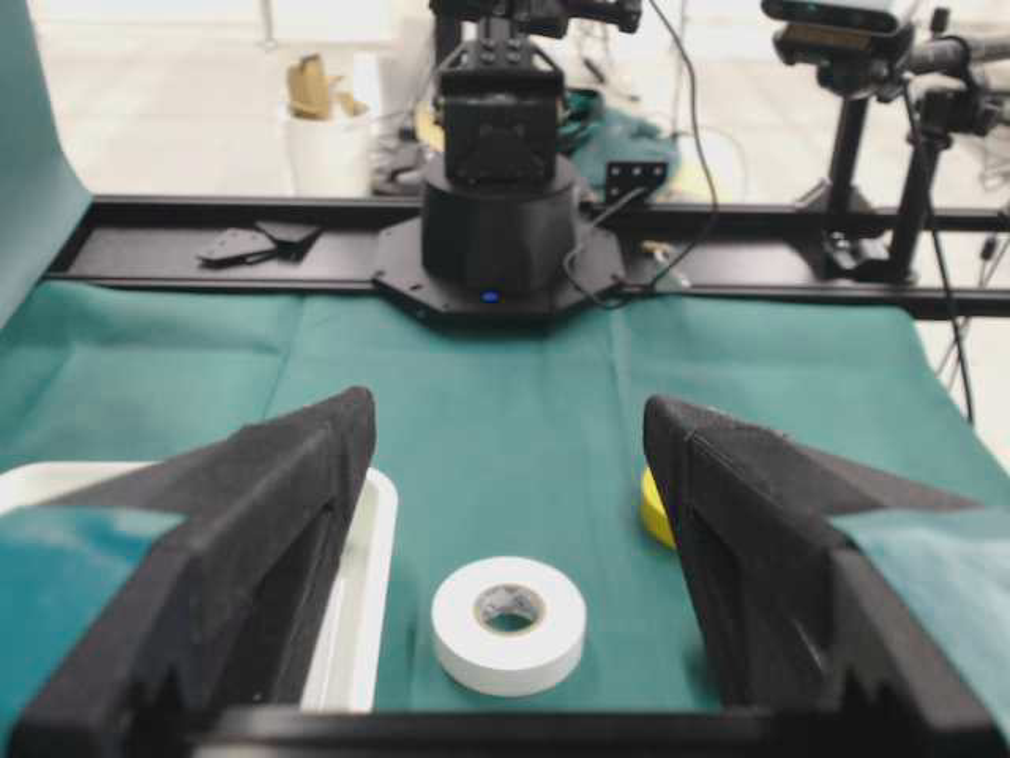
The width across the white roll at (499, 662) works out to 74 millimeters.
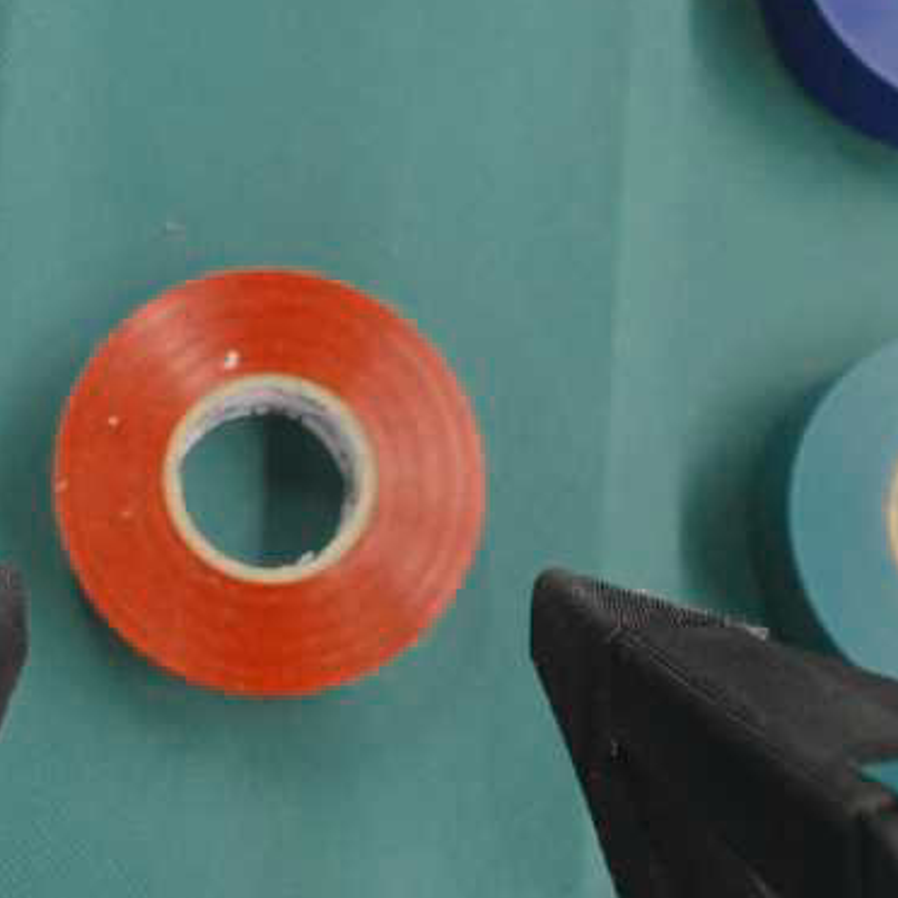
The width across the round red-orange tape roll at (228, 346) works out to 74 millimeters.
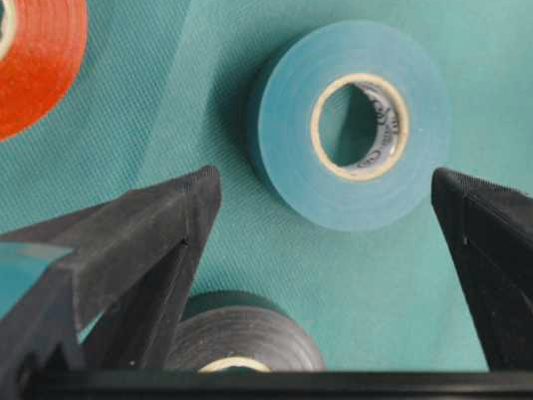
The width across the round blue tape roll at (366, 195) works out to 73 millimeters.
